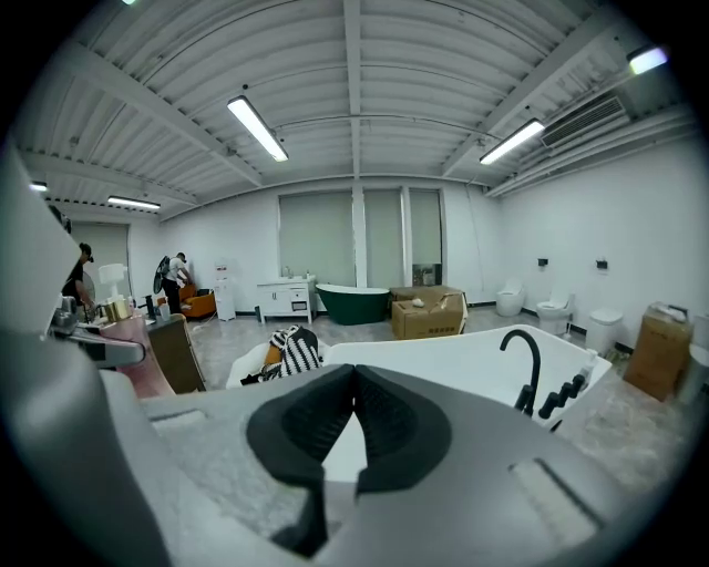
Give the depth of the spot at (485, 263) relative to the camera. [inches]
I'd say 127.7 in.

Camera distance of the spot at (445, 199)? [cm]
The camera is 313.4 cm from the spot at (445, 199).

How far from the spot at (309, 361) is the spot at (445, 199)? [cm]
Roughly 384.4 cm.

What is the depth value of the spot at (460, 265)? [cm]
Approximately 327.6 cm.

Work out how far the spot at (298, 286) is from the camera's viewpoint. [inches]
About 111.8 in from the camera.

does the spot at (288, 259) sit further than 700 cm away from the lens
no

